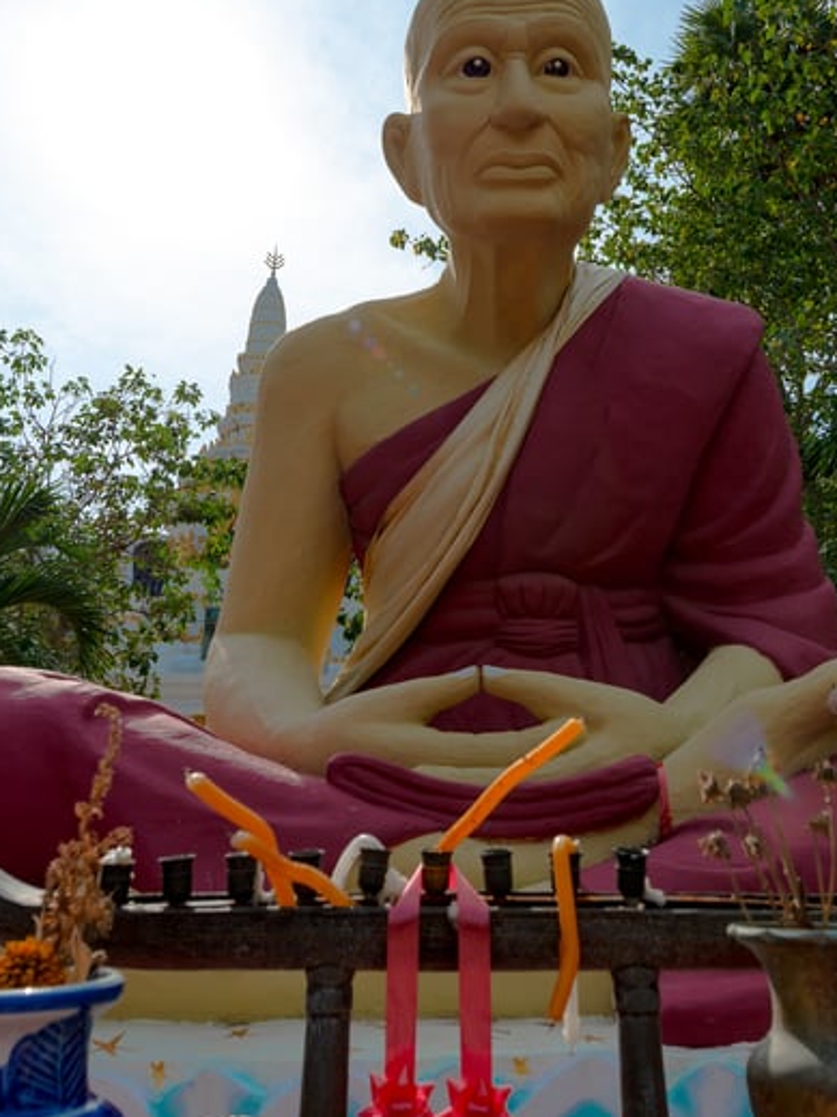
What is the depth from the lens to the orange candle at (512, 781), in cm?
143.7
